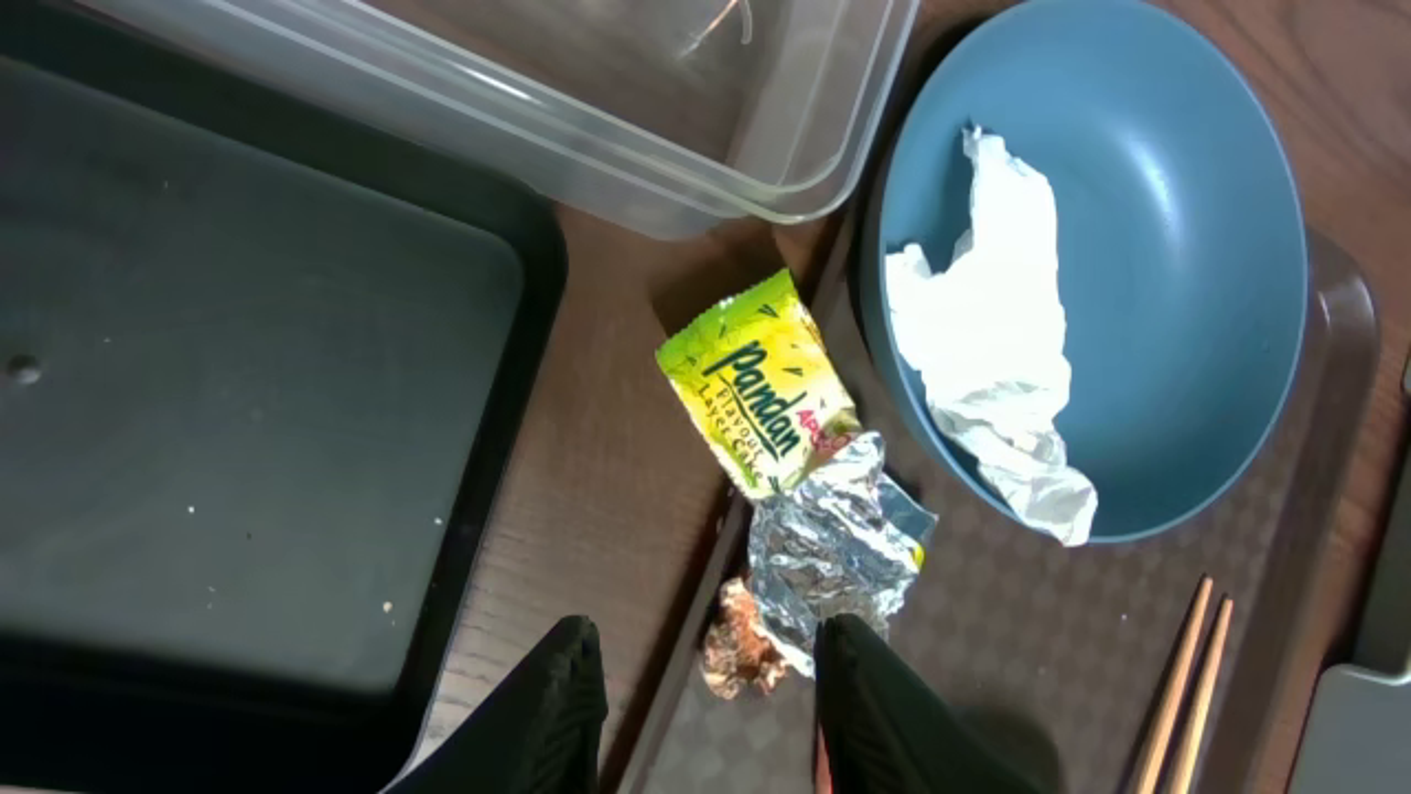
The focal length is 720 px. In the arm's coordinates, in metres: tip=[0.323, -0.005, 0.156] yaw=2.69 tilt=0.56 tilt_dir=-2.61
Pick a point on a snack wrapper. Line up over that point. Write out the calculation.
Snack wrapper: at (761, 409)
Going straight down, the gripper lands at: (553, 494)
Offset right in the image ≈ 0.067 m
Offset up in the image ≈ 0.030 m
Image right, in the arm's axes = (cos(yaw), sin(yaw)) = (cos(2.69), sin(2.69)) = (-0.900, 0.436)
Image up, in the arm's axes = (-sin(yaw), cos(yaw)) = (-0.436, -0.900)
Move = offset right · image right + offset up · image up = 0.067 · (-0.900, 0.436) + 0.030 · (-0.436, -0.900) = (-0.073, 0.002) m
Target = tip + move = (0.323, -0.005) + (-0.073, 0.002) = (0.250, -0.003) m
Distance to move = √((-0.073)² + 0.002²) = 0.073 m
Lined up already (within 0.02 m)? 0.073 ≥ 0.02, so no
